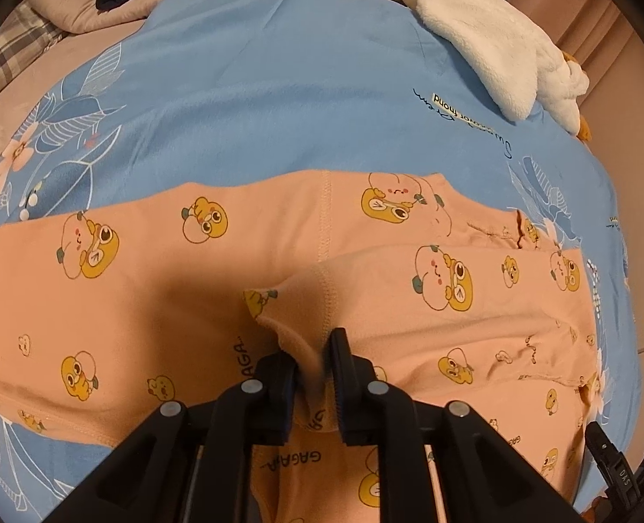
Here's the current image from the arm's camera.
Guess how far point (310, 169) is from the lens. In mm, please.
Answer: ~158 mm
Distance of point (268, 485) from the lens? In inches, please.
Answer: ~3.2 in
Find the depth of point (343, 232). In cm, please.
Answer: ~14.3 cm
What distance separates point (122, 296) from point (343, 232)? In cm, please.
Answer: ~11.8 cm
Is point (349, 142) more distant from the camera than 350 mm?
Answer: no
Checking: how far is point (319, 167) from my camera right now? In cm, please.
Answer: ~16.1 cm
